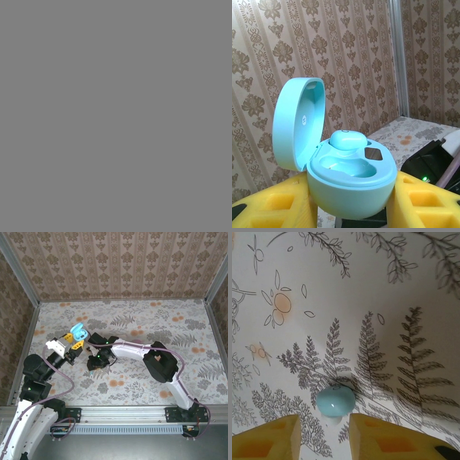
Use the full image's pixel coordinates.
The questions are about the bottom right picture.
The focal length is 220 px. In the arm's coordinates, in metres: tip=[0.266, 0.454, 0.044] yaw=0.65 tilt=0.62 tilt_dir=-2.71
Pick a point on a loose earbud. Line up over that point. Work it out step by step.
Loose earbud: at (335, 400)
Spot straight below the gripper: (344, 404)
Error right in the picture ≈ -0.004 m
Error up in the picture ≈ 0.001 m
Picture right, in the arm's axes = (cos(yaw), sin(yaw)) = (cos(0.65), sin(0.65)) = (0.796, 0.605)
Picture up, in the arm's axes = (-sin(yaw), cos(yaw)) = (-0.605, 0.796)
Move = error right · picture right + error up · picture up = -0.004 · (0.796, 0.605) + 0.001 · (-0.605, 0.796) = (-0.004, -0.002) m
New position = tip + move = (0.266, 0.454) + (-0.004, -0.002) = (0.262, 0.452) m
Distance to move = √((-0.004)² + (-0.002)²) = 0.004 m
Lined up already (within 0.02 m)? 0.004 < 0.02, so yes
